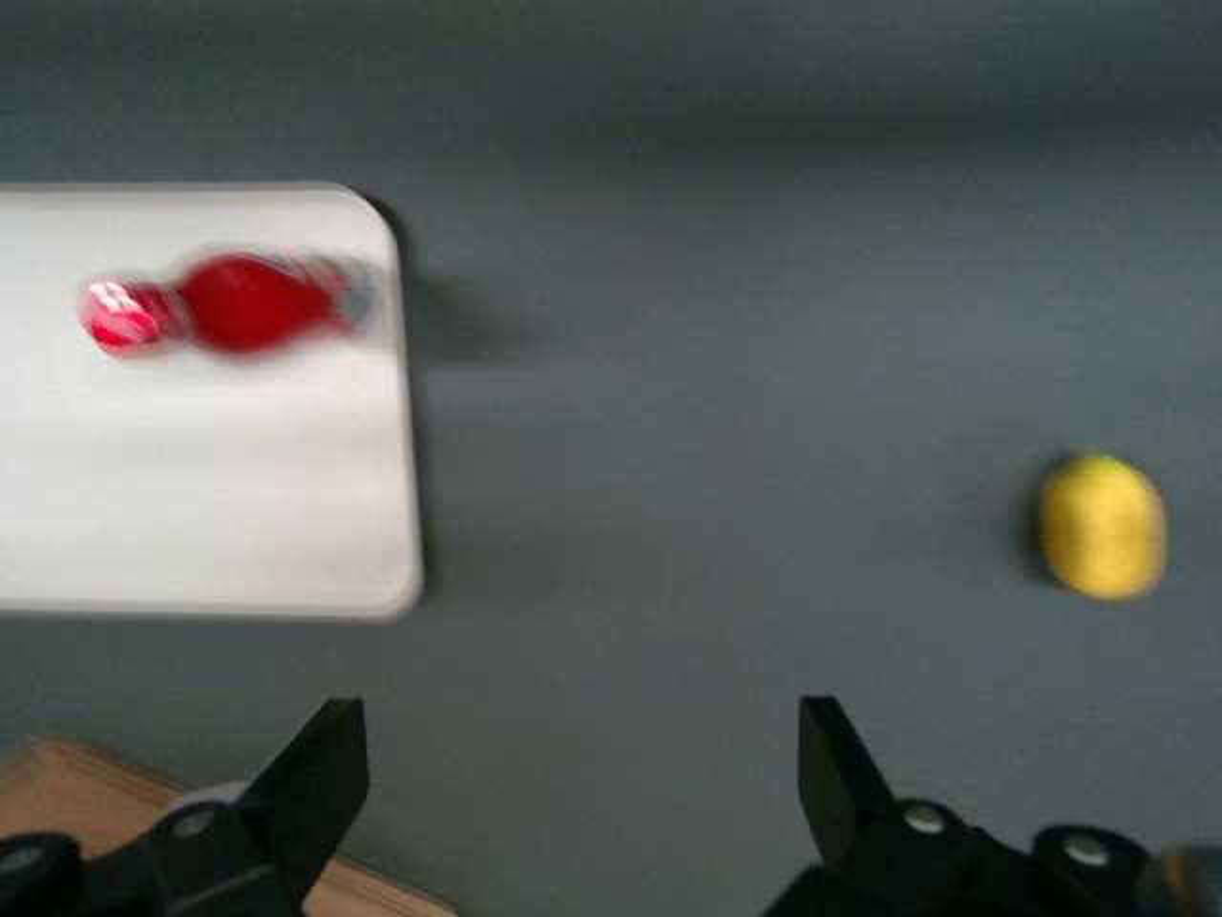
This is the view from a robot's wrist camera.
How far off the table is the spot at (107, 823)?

0.041 m

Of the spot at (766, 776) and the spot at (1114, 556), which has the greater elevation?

The spot at (1114, 556)

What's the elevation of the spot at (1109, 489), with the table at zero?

0.042 m

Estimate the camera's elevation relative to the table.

0.442 m

